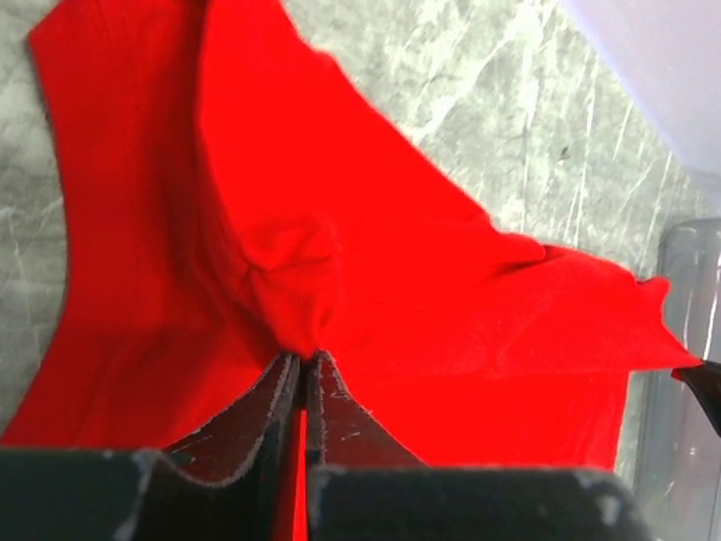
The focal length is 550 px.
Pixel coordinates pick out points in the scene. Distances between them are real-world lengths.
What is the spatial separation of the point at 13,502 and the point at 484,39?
33.2 cm

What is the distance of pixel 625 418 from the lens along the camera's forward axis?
23.91 inches

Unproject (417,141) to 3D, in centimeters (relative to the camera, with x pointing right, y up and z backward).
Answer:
(2.8, 6.4, -27.8)

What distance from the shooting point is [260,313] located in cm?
17.4

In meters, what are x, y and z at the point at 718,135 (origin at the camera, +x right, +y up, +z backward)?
(0.363, 0.136, -0.578)

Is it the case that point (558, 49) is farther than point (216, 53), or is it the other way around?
point (558, 49)

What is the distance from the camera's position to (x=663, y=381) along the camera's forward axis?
653 mm

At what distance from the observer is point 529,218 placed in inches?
14.93

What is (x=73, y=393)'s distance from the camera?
0.158 metres

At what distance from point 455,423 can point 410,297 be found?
105mm

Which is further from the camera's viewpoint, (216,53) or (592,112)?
(592,112)

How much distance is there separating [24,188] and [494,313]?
0.239 metres

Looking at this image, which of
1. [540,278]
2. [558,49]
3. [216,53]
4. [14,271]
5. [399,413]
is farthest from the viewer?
[558,49]

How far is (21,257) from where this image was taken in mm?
147

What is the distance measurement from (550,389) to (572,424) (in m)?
0.069

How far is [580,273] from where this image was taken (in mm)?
385

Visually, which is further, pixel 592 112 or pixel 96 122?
pixel 592 112

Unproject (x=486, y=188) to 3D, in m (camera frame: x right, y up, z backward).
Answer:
(0.074, 0.048, -0.332)

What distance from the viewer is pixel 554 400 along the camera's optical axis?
1.437 ft

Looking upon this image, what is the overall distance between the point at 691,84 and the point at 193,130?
0.462m

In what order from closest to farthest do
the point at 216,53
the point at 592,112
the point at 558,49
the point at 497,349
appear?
the point at 216,53 → the point at 497,349 → the point at 558,49 → the point at 592,112

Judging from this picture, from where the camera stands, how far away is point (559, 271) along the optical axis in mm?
360

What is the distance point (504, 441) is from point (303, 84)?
0.923 feet
